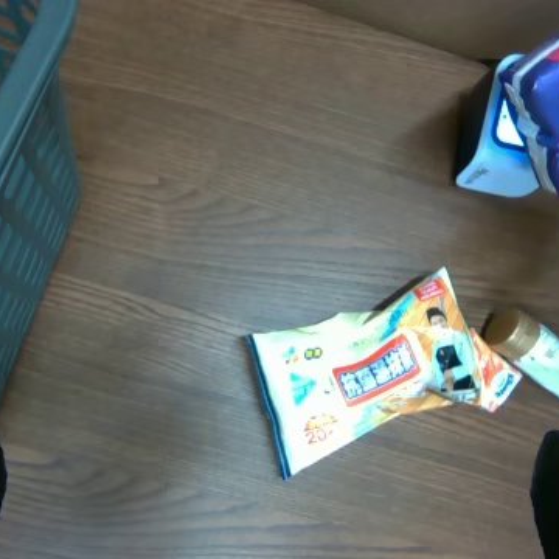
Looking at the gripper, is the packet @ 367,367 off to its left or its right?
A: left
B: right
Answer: B: right
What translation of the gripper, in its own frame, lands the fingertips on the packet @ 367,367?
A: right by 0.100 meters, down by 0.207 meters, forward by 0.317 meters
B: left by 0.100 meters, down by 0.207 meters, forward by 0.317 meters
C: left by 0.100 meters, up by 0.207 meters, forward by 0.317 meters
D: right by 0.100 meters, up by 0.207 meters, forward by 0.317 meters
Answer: A: right by 0.100 meters, down by 0.207 meters, forward by 0.317 meters
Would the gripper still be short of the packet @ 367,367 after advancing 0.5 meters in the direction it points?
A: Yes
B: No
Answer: B: No
